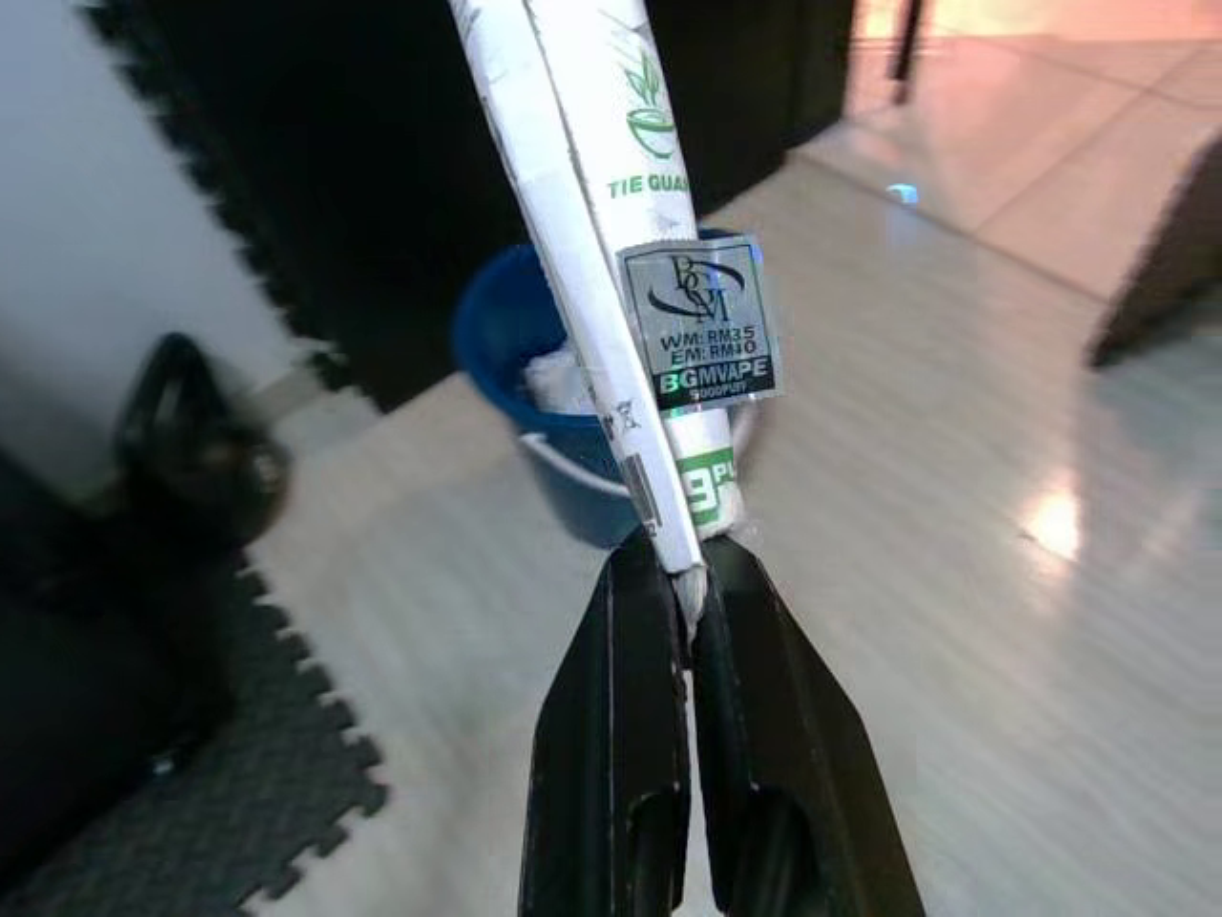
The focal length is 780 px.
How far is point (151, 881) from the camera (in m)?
0.742
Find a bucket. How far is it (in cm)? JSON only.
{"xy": [575, 476], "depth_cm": 71.2}
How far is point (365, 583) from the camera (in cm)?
88.7
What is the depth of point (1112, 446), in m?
0.872
